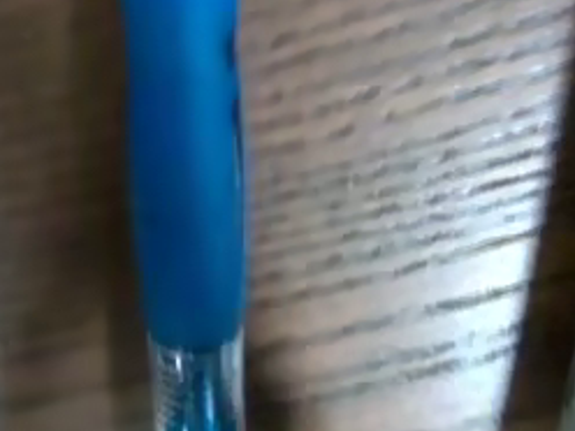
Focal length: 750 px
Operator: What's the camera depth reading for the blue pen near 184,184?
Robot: 2.8 inches
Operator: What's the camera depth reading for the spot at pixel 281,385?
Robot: 3.8 inches
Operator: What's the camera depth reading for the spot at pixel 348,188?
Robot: 3.4 inches
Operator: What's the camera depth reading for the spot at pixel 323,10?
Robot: 3.0 inches
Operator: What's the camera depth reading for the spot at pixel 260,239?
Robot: 3.4 inches
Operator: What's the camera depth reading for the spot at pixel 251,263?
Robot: 3.5 inches
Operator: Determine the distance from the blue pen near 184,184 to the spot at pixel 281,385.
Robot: 1.4 inches
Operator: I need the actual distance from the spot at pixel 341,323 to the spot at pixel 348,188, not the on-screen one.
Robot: 0.7 inches
